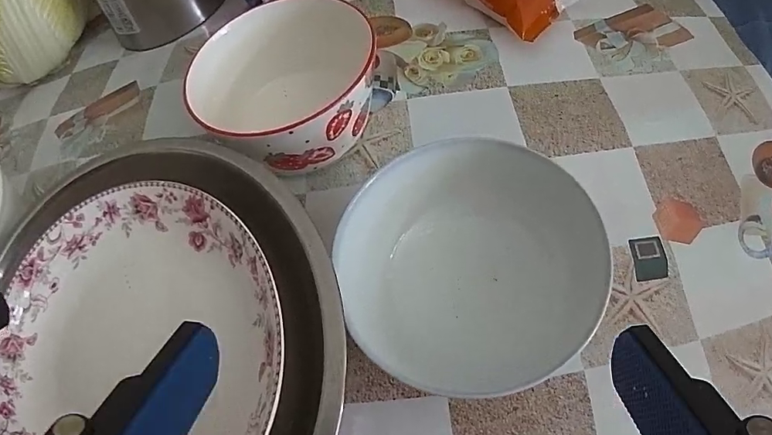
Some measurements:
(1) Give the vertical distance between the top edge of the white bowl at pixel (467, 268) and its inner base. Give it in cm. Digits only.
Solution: 4.0
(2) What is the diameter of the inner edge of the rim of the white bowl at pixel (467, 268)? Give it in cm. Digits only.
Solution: 10.4
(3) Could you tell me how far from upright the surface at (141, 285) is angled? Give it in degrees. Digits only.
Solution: 80
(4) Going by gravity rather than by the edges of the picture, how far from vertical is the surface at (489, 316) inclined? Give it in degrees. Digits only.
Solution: 85
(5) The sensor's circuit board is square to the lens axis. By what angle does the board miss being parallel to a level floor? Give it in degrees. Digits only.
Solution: 30
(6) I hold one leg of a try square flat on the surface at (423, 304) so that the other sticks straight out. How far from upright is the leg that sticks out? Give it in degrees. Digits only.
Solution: 22
